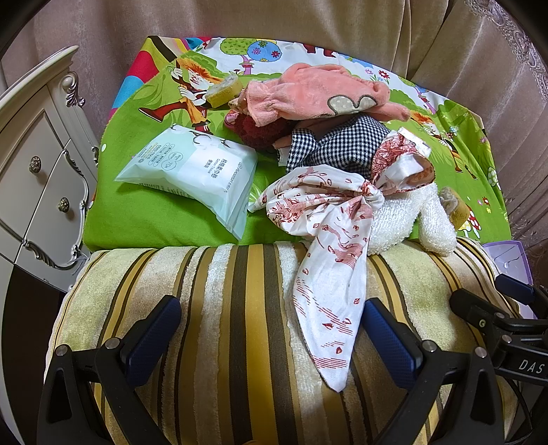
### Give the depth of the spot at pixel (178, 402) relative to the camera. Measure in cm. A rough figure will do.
About 6 cm.

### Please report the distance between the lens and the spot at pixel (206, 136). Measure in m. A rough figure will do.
About 0.20 m.

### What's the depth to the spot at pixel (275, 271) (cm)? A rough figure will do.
About 12 cm.

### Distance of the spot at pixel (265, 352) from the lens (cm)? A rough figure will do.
About 9 cm.

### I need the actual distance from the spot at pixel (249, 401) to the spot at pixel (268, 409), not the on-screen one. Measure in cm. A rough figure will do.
About 1 cm.

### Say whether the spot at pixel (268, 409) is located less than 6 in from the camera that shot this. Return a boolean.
True

